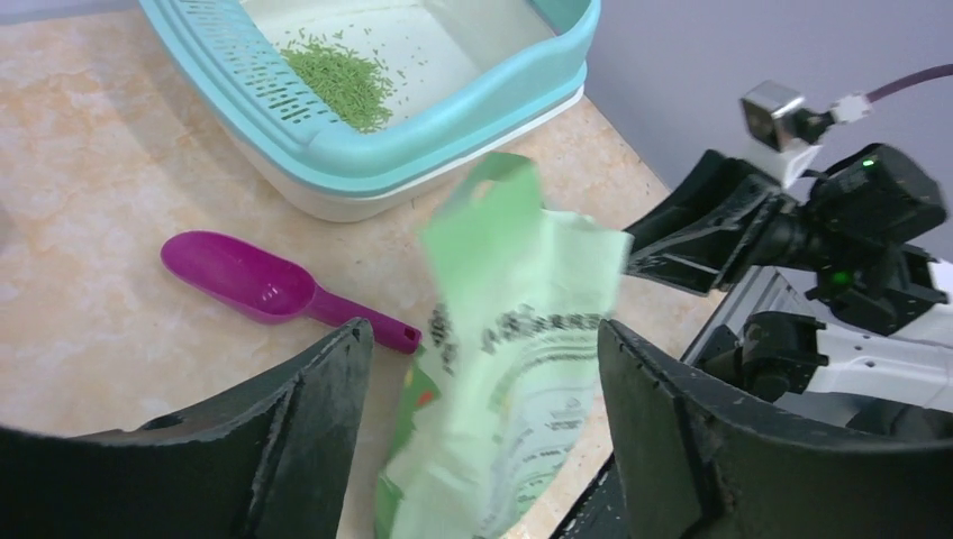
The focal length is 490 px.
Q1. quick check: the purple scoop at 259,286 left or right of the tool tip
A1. I'm going with left.

